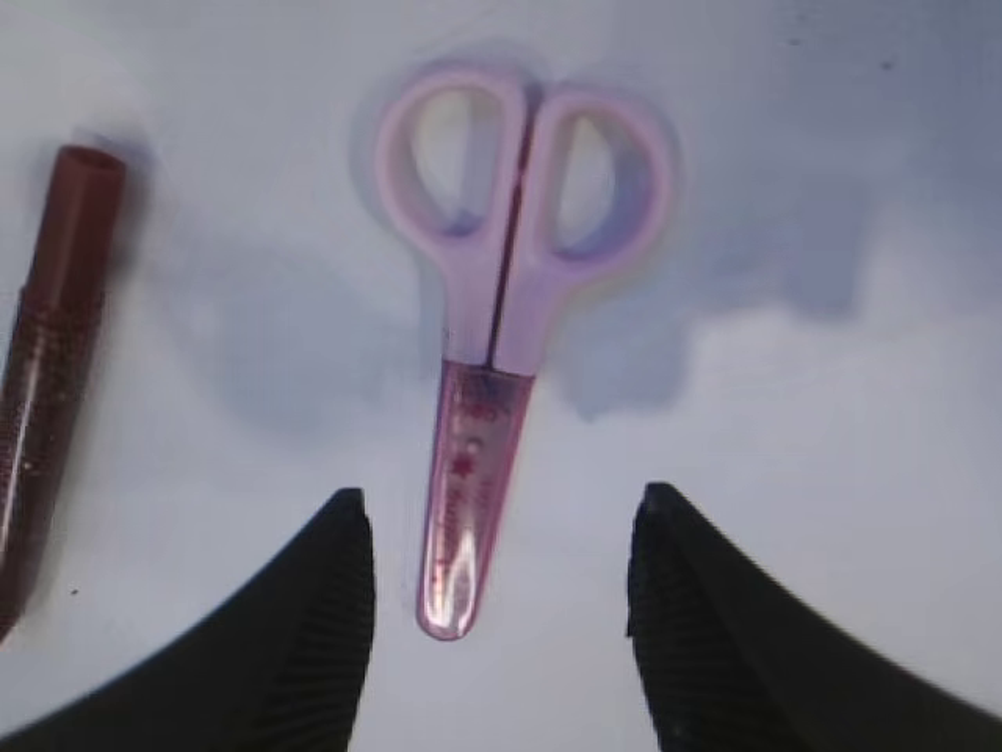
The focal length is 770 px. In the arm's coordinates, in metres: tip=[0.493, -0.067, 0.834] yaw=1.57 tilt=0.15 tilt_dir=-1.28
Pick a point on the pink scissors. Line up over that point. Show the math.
Pink scissors: at (509, 274)
Where the gripper would land: (518, 400)
Error right in the image ≈ -0.003 m
Error up in the image ≈ 0.025 m
Image right, in the arm's axes = (cos(yaw), sin(yaw)) = (cos(1.57), sin(1.57)) = (0.001, 1.000)
Image up, in the arm's axes = (-sin(yaw), cos(yaw)) = (-1.000, 0.001)
Move = error right × image right + error up × image up = -0.003 × (0.001, 1.000) + 0.025 × (-1.000, 0.001) = (-0.025, -0.003) m
Target = tip + move = (0.493, -0.067) + (-0.025, -0.003) = (0.468, -0.070) m
Distance to move = √((-0.025)² + (-0.003)²) = 0.025 m
Lined up already (within 0.02 m)? 0.025 ≥ 0.02, so no
